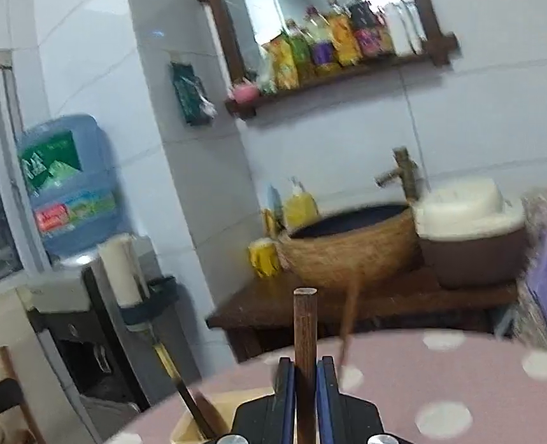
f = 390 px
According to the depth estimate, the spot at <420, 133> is 111.8 cm from the camera.
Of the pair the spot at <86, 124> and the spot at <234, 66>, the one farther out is the spot at <234, 66>.
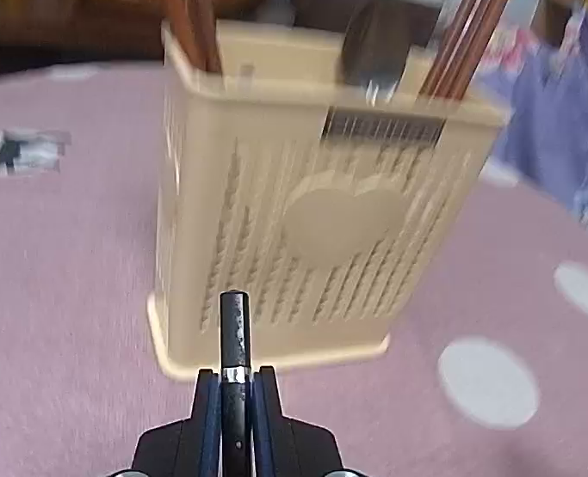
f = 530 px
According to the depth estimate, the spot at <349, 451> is 24.2 cm from the camera.
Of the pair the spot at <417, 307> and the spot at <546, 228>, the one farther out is the spot at <546, 228>.
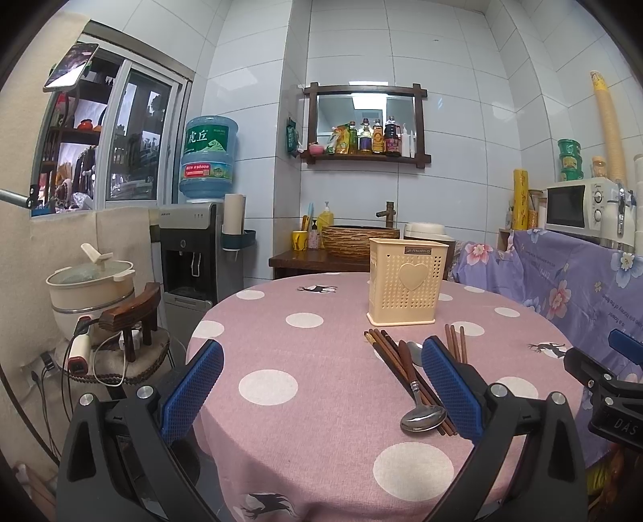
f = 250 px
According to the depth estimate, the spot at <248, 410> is 21.9 cm from the camera.
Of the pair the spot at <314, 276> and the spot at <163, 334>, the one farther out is the spot at <314, 276>.
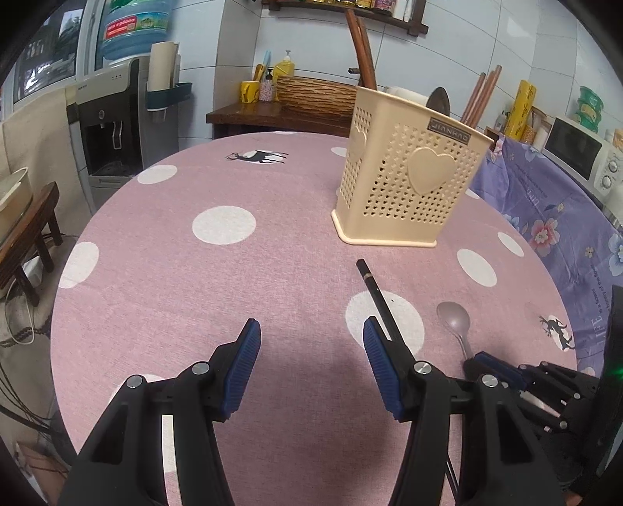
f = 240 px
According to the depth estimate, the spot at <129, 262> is 18.2 cm from the camera.
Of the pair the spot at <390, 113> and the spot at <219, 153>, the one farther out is the spot at <219, 153>.
